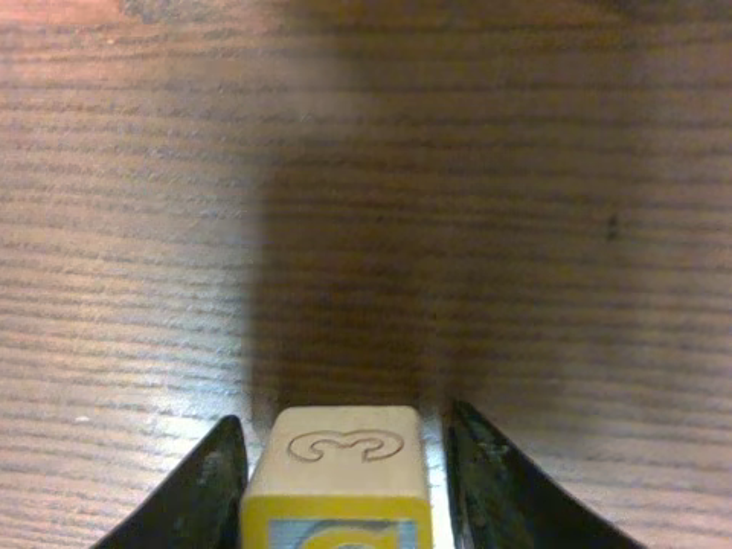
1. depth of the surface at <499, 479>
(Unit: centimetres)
Roughly 6.9 centimetres.
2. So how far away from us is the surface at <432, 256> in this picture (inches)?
Roughly 3.9 inches.
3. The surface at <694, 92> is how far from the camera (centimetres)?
Roughly 9.1 centimetres.
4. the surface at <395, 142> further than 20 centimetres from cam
No.
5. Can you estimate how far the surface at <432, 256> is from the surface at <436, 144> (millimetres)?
Roughly 21 millimetres.
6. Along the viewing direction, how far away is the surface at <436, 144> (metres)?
Roughly 0.094 metres.
